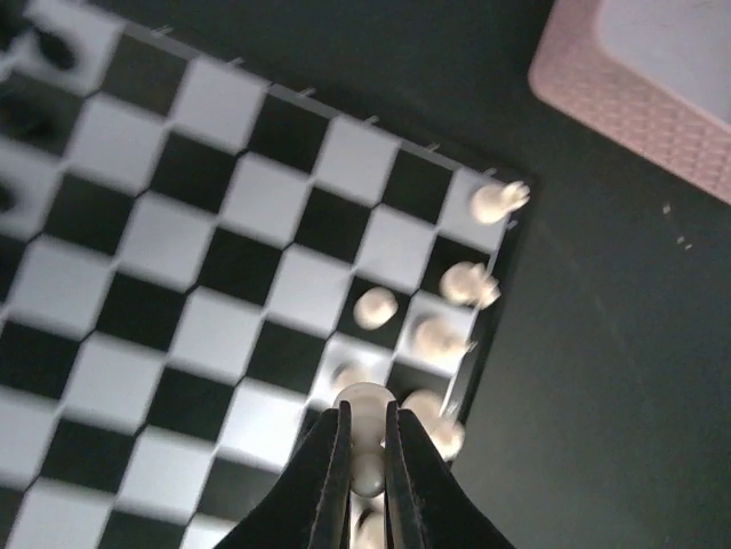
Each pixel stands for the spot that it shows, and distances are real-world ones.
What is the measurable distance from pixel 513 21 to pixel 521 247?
124 millimetres

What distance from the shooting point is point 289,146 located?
198mm

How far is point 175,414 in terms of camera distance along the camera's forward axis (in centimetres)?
19.0

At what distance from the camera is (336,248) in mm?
203

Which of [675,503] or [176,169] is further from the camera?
[675,503]

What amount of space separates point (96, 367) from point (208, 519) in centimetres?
8.1

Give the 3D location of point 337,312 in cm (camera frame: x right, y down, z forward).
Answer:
(-1.3, 1.6, 20.4)

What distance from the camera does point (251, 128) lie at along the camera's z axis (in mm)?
195

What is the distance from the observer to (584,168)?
24.8 cm

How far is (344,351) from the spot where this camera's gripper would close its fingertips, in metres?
0.110

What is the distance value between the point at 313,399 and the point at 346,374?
1.9 cm

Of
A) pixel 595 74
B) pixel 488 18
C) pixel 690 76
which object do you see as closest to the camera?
pixel 595 74

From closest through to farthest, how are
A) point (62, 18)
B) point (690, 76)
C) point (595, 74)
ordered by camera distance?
point (62, 18) < point (595, 74) < point (690, 76)

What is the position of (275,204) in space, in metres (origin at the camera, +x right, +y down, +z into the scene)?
(-0.040, -0.032, 0.197)

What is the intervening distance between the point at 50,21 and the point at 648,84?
0.839ft

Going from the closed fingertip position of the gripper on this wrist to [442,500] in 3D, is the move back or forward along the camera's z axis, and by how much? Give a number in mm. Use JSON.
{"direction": "back", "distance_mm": 38}

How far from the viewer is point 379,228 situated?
207 mm

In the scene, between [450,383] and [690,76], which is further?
[690,76]

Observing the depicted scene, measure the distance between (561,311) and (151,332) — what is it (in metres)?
0.207

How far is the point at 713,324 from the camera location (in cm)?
26.8

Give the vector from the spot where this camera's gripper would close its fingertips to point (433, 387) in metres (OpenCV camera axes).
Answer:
(0.031, 0.019, 0.119)

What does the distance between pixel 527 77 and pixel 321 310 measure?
16.8cm

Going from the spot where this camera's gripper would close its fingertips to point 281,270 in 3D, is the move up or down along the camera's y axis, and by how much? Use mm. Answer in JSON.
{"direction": "up", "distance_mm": 36}

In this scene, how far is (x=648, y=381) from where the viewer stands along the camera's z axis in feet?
0.849

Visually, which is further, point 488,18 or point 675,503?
point 675,503

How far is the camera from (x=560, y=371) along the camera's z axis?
24.6 centimetres

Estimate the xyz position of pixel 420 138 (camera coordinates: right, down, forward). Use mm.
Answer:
(26, -66, 211)
